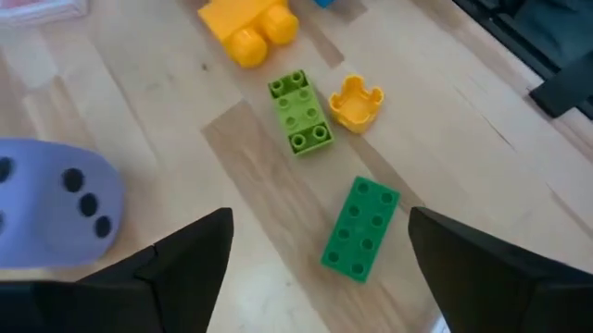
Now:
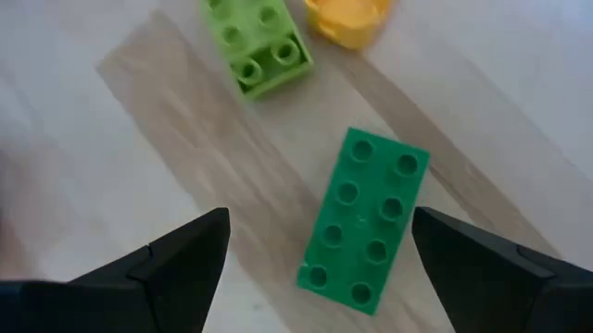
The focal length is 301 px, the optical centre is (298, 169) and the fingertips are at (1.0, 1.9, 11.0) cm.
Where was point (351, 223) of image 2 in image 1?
[354, 228]
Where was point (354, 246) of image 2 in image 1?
[355, 240]
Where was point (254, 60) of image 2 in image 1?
[302, 135]
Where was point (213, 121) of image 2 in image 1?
[270, 167]
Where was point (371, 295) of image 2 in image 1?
[363, 269]
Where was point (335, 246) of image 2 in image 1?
[345, 240]
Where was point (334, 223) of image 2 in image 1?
[345, 227]
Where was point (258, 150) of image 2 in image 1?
[297, 186]
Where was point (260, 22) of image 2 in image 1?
[307, 115]
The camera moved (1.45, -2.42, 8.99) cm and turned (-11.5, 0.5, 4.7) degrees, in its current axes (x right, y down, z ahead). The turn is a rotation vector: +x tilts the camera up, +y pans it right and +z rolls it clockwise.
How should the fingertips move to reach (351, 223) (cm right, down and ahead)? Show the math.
Match in image 1: (354, 228)
Lens distortion: small
With the camera's turn undone = (354, 228) rotated by (11.5, -0.5, -4.7) degrees = (352, 162)
Disparity in y = 162 - 223 = -61 px
Pixels from centre = 162 - 169 = -7 px
Depth = (focal length × move down - pixels from centre × move ahead) / disparity = (301 × (-2.42) - (-7) × 8.99) / (-61) = (-728.42 - (-62.93)) / (-61) = -665.49 / (-61) = 10.9 cm
Right of the camera = (x - centre x) × depth / focal length = (351 - 298) × 10.9 / 301 = 1.9 cm
Down from the camera = (y - centre y) × depth / focal length = (223 - 169) × 10.9 / 301 = 2.0 cm
Offset = (right, down, depth) - fingertips = (1.9, 2.0, 10.9) - (1.0, 1.9, 11.0) = (0.9, 0.1, -0.1) cm
Would the fingertips close on that exact spot? yes
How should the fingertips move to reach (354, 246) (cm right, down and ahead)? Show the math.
Match in image 1: (355, 240)
Lens distortion: small
With the camera's turn undone = (355, 240) rotated by (11.5, -0.5, -4.7) degrees = (354, 174)
Disparity in y = 174 - 246 = -72 px
Pixels from centre = 174 - 169 = 5 px
Depth = (focal length × move down - pixels from centre × move ahead) / disparity = (301 × (-2.42) - 5 × 8.99) / (-72) = (-728.42 - 44.95) / (-72) = -773.37 / (-72) = 10.7 cm
Right of the camera = (x - centre x) × depth / focal length = (354 - 298) × 10.7 / 301 = 2.0 cm
Down from the camera = (y - centre y) × depth / focal length = (246 - 169) × 10.7 / 301 = 2.7 cm
Offset = (right, down, depth) - fingertips = (2.0, 2.7, 10.7) - (1.0, 1.9, 11.0) = (1.0, 0.8, -0.3) cm
Would the fingertips close on that exact spot? yes
